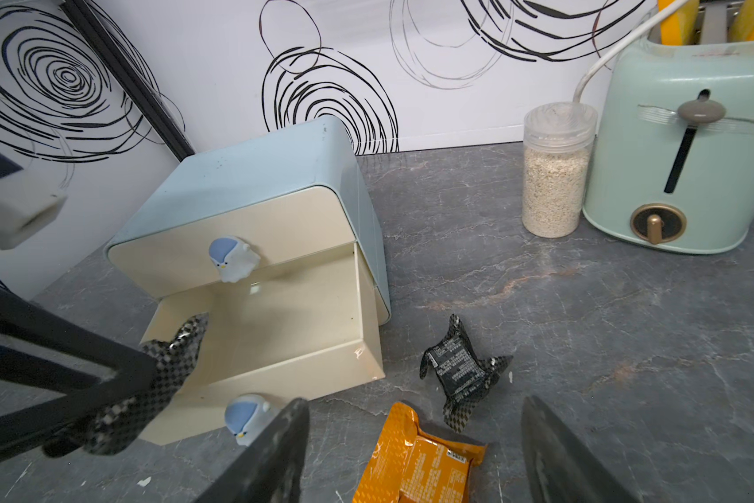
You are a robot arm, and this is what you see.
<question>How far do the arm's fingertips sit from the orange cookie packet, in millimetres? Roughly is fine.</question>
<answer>150 millimeters</answer>
